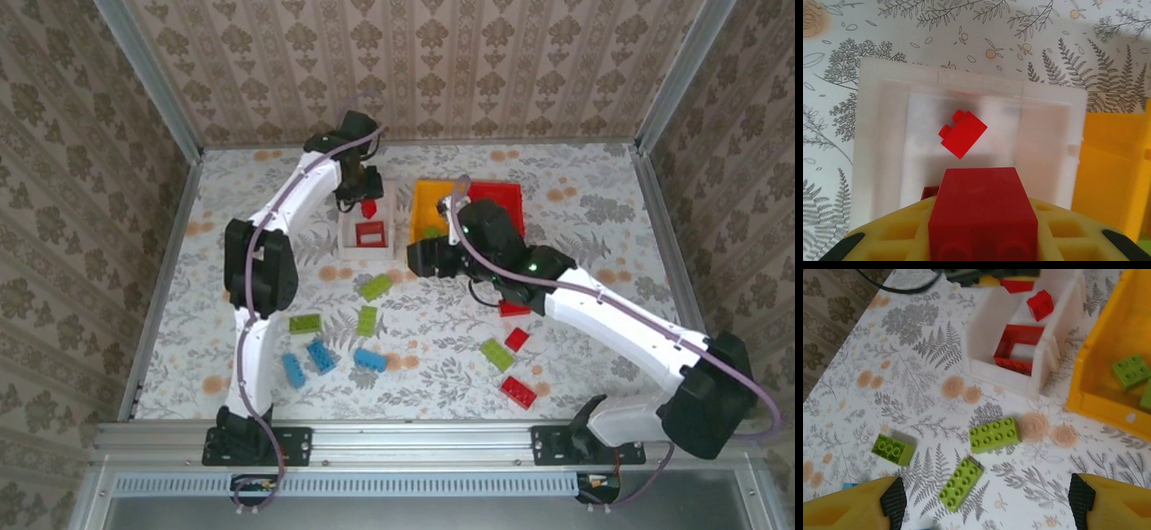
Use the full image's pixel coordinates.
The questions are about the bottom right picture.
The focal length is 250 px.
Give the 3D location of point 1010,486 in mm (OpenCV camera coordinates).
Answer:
(41, 107, 305)

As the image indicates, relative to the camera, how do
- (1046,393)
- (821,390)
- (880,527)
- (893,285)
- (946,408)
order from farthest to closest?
(893,285)
(821,390)
(946,408)
(1046,393)
(880,527)

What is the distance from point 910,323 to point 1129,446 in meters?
0.441

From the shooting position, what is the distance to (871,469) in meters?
0.408

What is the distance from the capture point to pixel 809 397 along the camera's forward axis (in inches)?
22.18

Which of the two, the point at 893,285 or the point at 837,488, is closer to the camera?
the point at 837,488

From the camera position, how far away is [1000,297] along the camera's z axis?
1.162 ft

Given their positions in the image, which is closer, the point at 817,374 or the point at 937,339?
the point at 937,339

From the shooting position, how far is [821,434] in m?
0.496

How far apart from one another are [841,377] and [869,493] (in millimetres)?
537

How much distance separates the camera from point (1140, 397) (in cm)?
27.6

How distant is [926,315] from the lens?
19.62 inches

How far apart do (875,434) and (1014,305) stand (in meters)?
0.321

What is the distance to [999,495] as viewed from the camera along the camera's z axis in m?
0.307

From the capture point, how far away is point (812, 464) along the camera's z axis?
474 millimetres

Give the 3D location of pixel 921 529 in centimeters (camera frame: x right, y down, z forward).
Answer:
(-7.4, 17.3, 33.4)

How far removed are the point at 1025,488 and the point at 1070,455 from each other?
0.067 metres
